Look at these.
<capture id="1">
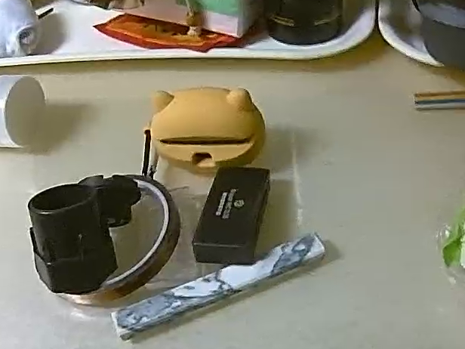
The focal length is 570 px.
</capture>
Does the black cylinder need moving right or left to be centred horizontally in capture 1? right
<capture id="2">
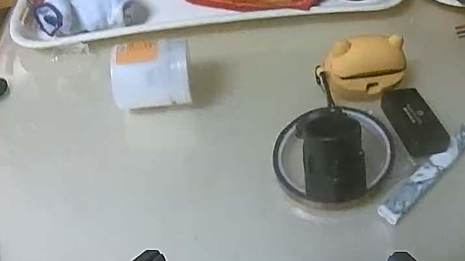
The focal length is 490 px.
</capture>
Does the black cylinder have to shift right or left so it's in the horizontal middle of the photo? left
